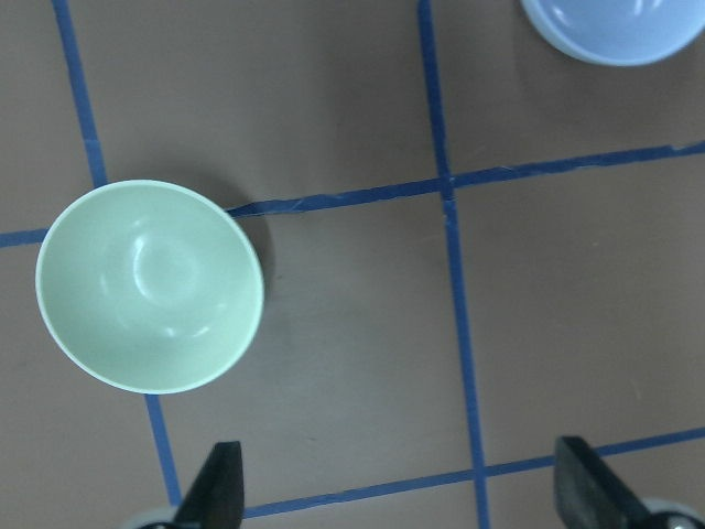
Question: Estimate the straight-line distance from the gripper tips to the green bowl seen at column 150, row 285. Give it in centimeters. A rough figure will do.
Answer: Distance is 26 centimeters.

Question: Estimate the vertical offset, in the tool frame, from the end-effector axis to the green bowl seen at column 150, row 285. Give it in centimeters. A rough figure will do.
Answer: Move 2 centimeters up.

